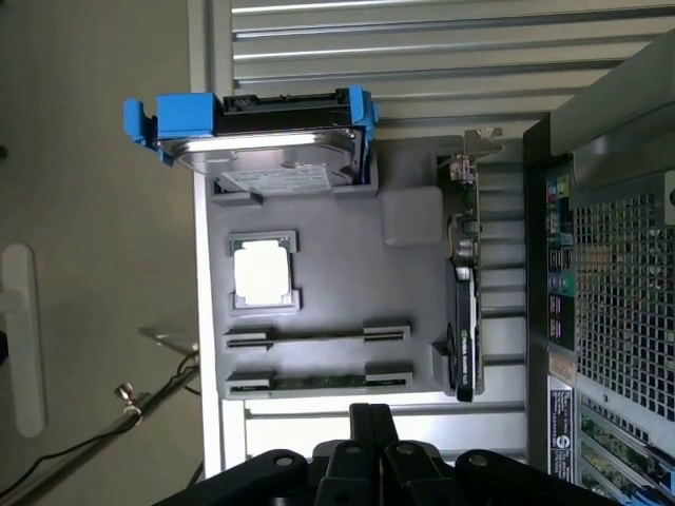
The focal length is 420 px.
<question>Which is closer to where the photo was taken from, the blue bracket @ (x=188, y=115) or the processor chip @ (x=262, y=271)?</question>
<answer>The blue bracket</answer>
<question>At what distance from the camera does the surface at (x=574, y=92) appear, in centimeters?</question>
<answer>Around 33.8 centimeters</answer>
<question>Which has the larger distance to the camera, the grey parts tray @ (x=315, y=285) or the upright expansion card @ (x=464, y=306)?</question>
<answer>The grey parts tray</answer>
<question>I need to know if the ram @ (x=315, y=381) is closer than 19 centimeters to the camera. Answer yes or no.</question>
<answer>No</answer>
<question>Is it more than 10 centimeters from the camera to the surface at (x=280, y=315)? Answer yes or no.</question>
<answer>Yes</answer>
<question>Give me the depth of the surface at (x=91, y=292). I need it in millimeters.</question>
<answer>Around 1220 millimeters</answer>
